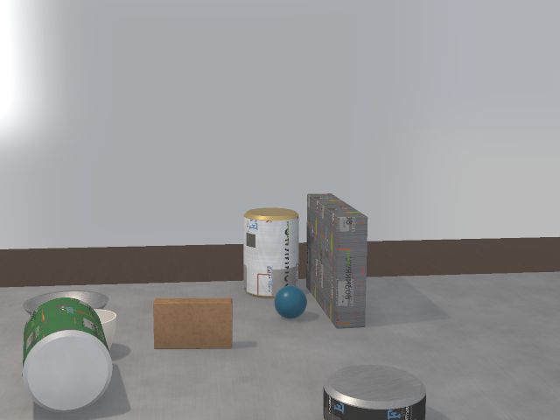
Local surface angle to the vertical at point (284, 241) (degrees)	0
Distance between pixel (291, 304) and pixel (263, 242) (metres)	0.117
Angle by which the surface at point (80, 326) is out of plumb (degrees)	71
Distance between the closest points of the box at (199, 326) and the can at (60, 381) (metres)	0.063
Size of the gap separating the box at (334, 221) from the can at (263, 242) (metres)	0.014
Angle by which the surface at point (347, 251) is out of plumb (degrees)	0
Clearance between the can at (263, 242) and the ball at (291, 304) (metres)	0.061
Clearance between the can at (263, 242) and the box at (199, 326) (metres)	0.171
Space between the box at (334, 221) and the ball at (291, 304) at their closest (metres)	0.026
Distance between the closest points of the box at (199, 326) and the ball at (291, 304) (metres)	0.090
